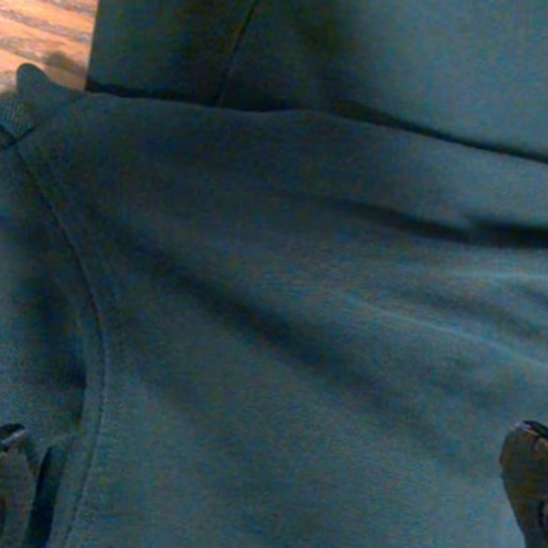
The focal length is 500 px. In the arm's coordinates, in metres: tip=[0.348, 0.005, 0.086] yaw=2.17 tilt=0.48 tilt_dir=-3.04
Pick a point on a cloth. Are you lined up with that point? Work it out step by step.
Cloth: pixel (265, 276)
Going straight down, the gripper lands at: (207, 352)
Offset right in the picture ≈ 0.023 m
Offset up in the picture ≈ 0.029 m
Picture right, in the arm's axes = (cos(yaw), sin(yaw)) = (cos(2.17), sin(2.17)) = (-0.564, 0.826)
Picture up, in the arm's axes = (-sin(yaw), cos(yaw)) = (-0.826, -0.564)
Move = offset right × picture right + offset up × picture up = 0.023 × (-0.564, 0.826) + 0.029 × (-0.826, -0.564) = (-0.037, 0.003) m
Goal = tip + move = (0.348, 0.005) + (-0.037, 0.003) = (0.311, 0.008) m
Distance to move = √((-0.037)² + 0.003²) = 0.037 m
Lined up (within 0.02 m)? 0.037 ≥ 0.02, so no
